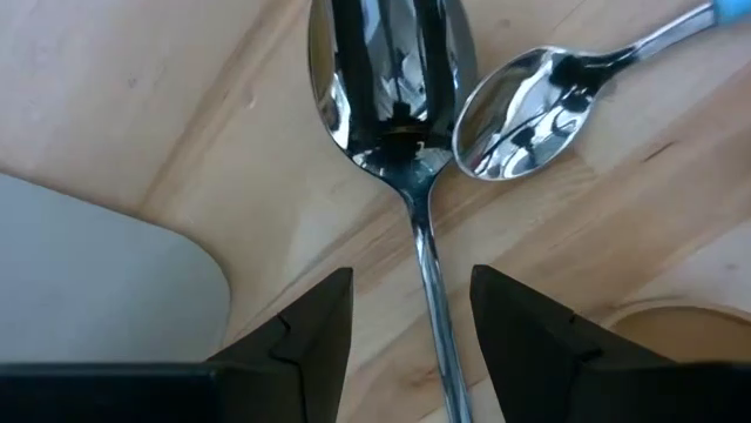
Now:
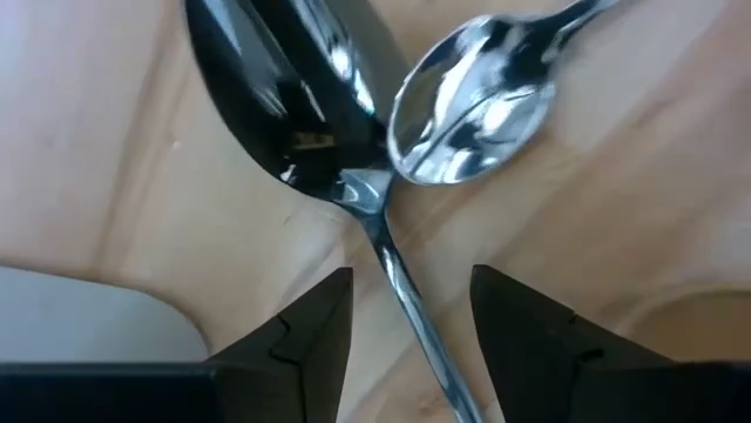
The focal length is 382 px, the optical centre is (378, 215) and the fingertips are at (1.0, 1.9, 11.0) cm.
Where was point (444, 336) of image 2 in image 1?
[451, 315]
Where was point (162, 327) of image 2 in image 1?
[193, 274]
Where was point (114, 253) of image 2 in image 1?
[163, 194]
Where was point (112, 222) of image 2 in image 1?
[168, 168]
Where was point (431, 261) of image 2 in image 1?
[454, 246]
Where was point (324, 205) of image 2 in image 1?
[371, 182]
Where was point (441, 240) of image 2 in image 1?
[465, 230]
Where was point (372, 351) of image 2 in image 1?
[380, 322]
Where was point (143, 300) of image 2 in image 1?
[180, 243]
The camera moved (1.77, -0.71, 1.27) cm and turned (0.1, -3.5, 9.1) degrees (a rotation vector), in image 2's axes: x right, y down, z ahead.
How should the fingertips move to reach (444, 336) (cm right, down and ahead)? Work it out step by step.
Match in image 1: (451, 315)
Lens distortion: small
Without the rotation = (451, 315) rotated by (-0.1, 3.5, -9.1) degrees = (491, 302)
Parallax in x = 491 − 444 = 47 px
Pixels from centre = 491 − 378 = 113 px
Depth = (focal length × move right − pixels from centre × move ahead) / parallax = (382 × 1.77 − 113 × 1.27) / 47 = (676.14 − 143.51) / 47 = 532.63 / 47 = 11.3 cm
Right of the camera = (x − centre x) × depth / focal length = (444 − 378) × 11.3 / 382 = 2.0 cm
Down from the camera = (y − centre y) × depth / focal length = (336 − 215) × 11.3 / 382 = 3.6 cm
Offset = (right, down, depth) − fingertips = (2.0, 3.6, 11.3) − (1.0, 1.9, 11.0) = (1.0, 1.7, 0.3) cm
If I closed now, would that point be between the fingertips? maybe
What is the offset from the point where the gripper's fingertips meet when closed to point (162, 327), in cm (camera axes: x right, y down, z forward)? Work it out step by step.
Match in image 1: (193, 274)
Lens distortion: small
Without the rotation = (193, 274) rotated by (-0.1, 3.5, -9.1) degrees = (232, 299)
Parallax in x = 232 − 162 = 70 px
Pixels from centre = 232 − 378 = -146 px
Depth = (focal length × move right − pixels from centre × move ahead) / parallax = (382 × 1.77 − (-146) × 1.27) / 70 = (676.14 − (-185.42)) / 70 = 861.56 / 70 = 12.3 cm
Right of the camera ≈ -7.1 cm
Down from the camera ≈ 3.7 cm
Offset = (right, down, depth) − fingertips = (-7.1, 3.7, 12.3) − (1.0, 1.9, 11.0) = (-8.1, 1.8, 1.3) cm
If I closed now, would that point be between the fingertips? no
